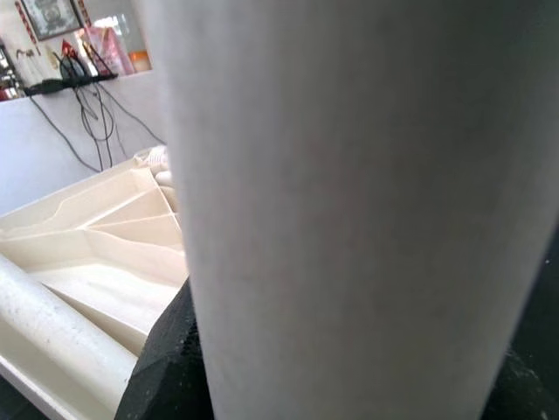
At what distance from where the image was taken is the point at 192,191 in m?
0.054

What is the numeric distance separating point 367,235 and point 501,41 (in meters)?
0.027

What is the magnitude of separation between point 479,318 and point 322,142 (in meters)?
0.039

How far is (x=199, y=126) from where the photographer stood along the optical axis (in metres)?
0.049

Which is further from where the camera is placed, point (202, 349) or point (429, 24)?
point (202, 349)

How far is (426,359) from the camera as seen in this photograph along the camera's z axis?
0.057 m

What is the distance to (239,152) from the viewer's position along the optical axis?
47mm

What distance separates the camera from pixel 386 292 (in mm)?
51

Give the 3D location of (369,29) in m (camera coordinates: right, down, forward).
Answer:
(0.010, -0.020, 0.039)

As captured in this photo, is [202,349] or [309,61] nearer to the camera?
[309,61]

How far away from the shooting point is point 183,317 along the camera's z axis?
0.221 feet

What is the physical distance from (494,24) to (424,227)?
0.025 meters

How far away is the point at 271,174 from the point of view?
0.154 ft

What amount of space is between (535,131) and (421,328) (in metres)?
0.032

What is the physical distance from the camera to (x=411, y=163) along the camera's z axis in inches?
1.75

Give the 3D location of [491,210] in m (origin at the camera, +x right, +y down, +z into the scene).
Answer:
(0.029, 0.001, 0.048)

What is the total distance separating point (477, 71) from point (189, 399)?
64 mm

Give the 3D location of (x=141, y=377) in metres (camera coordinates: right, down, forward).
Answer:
(-0.023, 0.029, 0.060)

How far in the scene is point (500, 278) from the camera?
5.4 centimetres
